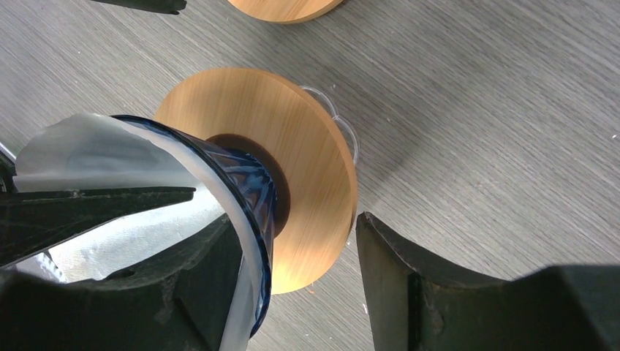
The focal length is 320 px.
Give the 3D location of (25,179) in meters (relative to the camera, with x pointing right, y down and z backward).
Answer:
(-0.098, 0.000, -0.109)

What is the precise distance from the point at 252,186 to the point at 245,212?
2.4 cm

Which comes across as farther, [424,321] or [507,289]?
[424,321]

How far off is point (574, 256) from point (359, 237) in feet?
0.52

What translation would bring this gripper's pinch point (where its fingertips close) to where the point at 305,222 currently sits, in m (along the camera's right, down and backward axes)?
(0.003, 0.002, 0.000)

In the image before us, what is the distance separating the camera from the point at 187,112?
15.6 centimetres

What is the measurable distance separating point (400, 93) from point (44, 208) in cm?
19.1

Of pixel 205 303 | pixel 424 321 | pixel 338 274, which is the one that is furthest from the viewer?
pixel 338 274

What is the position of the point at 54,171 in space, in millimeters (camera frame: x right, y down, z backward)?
(-89, -3, -111)

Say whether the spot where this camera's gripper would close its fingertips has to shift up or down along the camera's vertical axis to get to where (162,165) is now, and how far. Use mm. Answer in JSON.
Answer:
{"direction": "up", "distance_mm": 24}

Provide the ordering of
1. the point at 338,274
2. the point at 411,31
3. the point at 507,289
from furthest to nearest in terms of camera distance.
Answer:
the point at 338,274 → the point at 411,31 → the point at 507,289

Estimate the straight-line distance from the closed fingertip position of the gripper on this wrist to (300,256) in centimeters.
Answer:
2.1

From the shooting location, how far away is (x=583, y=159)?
0.595 ft

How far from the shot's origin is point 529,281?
0.04 m

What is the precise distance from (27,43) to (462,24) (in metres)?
0.40

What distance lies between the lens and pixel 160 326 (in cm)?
6.4

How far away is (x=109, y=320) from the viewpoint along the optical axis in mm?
51

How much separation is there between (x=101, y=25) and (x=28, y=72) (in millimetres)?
125

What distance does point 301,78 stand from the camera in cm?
22.8

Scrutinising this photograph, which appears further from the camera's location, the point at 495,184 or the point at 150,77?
the point at 150,77

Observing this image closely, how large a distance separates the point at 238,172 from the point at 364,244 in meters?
0.06

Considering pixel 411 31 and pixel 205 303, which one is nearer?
pixel 205 303

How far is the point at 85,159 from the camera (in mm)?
112

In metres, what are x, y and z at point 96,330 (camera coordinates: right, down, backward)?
(-0.033, 0.024, -0.049)

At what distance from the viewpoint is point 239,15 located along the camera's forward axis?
0.23 meters

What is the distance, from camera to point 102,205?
0.326 ft

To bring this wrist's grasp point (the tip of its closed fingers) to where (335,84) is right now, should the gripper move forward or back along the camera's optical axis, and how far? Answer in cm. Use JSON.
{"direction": "forward", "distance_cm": 7.1}
